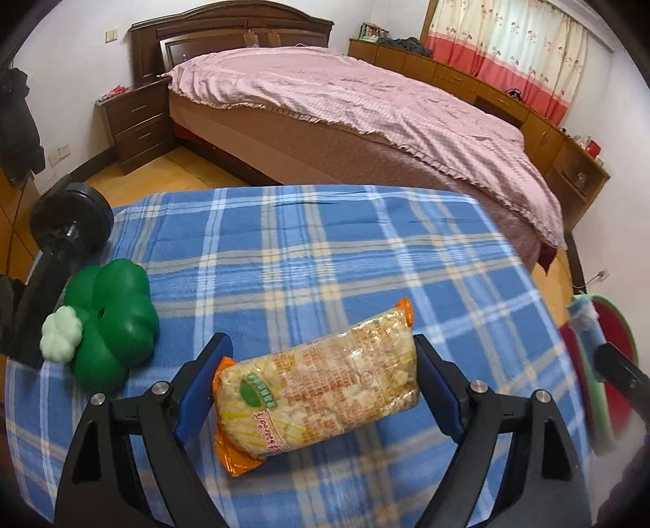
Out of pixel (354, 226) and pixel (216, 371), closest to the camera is pixel (216, 371).
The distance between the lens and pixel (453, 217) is 0.249 m.
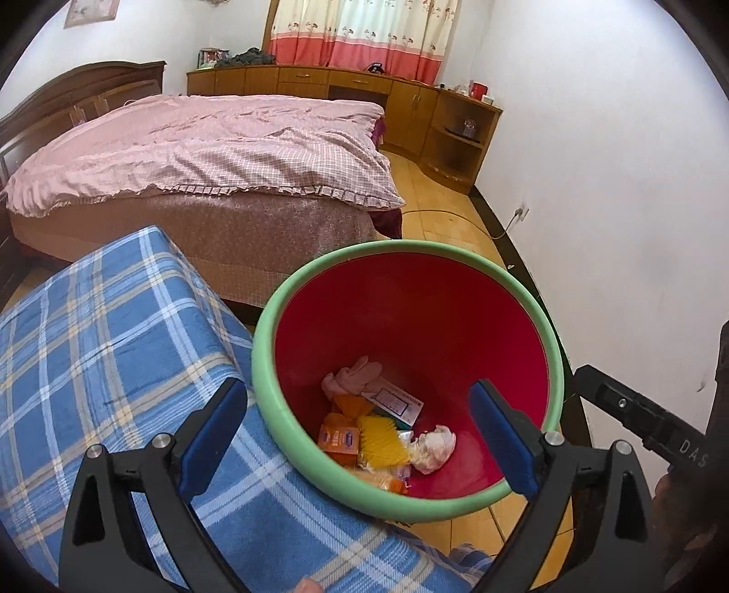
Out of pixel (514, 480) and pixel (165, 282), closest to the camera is pixel (514, 480).
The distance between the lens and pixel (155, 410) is 0.138 m.
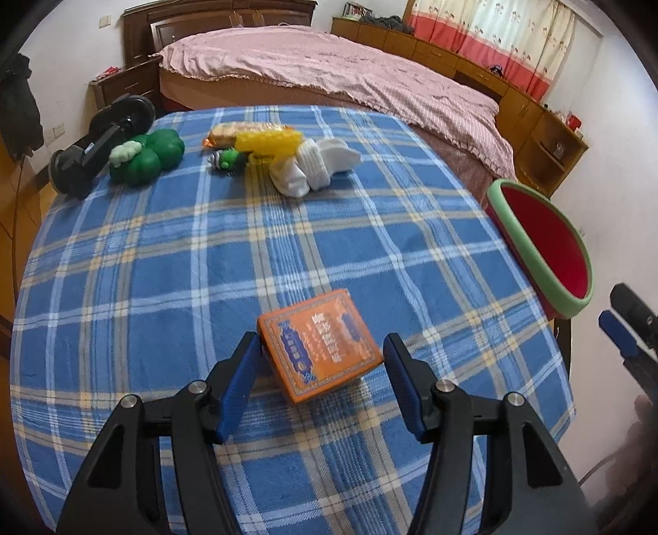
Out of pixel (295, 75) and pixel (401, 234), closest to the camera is pixel (401, 234).
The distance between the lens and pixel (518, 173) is 1.793 m.
